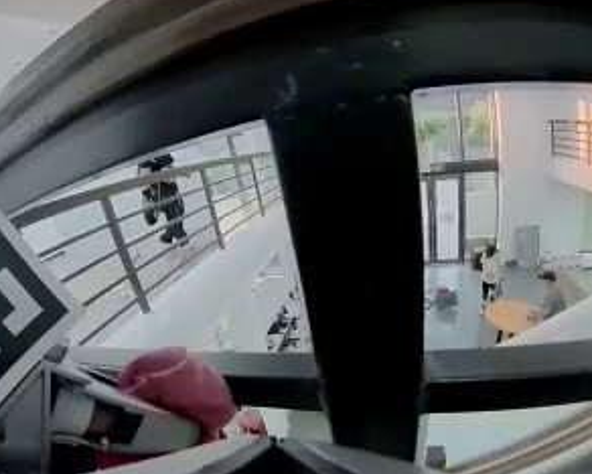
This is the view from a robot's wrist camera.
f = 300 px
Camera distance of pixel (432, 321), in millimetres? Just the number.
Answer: 5687
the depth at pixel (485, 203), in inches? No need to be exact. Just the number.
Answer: 289
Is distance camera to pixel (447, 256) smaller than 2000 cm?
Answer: yes
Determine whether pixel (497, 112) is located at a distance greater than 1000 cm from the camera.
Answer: no
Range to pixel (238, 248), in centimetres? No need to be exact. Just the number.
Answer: 304
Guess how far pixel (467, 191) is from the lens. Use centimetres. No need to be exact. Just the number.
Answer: 737
